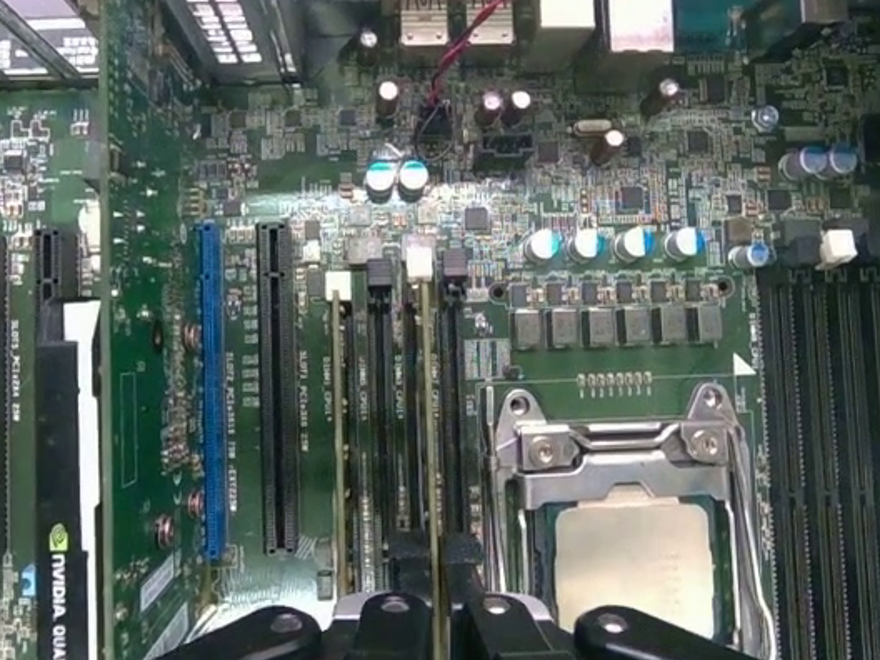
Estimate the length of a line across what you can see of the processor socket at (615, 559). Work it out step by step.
Actual size ≈ 4.3 cm
Edge pixels: (556, 557), (712, 563)
Apparent size = √((712 − 556)² + (563 − 557)²) = 156 px
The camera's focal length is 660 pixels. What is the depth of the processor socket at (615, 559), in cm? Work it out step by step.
Depth = focal length × actual size / apparent size = 660 × 4.3 / 156 = 18.2 cm
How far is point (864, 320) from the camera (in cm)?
19.0
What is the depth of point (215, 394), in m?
0.181
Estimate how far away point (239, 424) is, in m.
0.185
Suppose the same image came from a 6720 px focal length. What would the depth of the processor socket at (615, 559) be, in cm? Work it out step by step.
Depth = focal length × actual size / apparent size = 6720 × 4.3 / 156 = 185.2 cm
